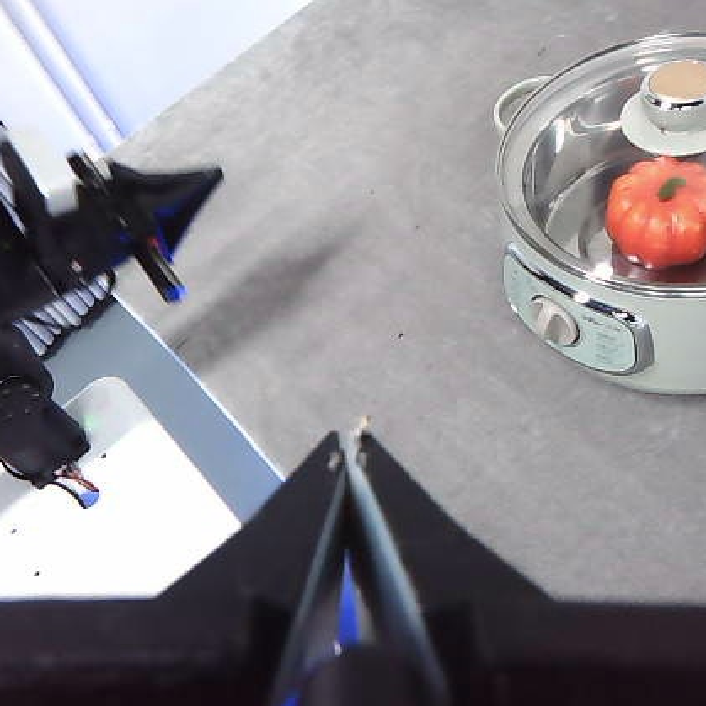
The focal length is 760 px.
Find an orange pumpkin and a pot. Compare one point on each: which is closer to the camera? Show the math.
Orange pumpkin: at (668, 209), depth ≈ 51.1 cm
Pot: at (673, 326), depth ≈ 46.2 cm
Compare the depths: 46.2 < 51.1
Closer to the camera: pot
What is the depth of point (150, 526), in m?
0.60
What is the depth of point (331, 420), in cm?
61.3
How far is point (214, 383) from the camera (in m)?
0.67
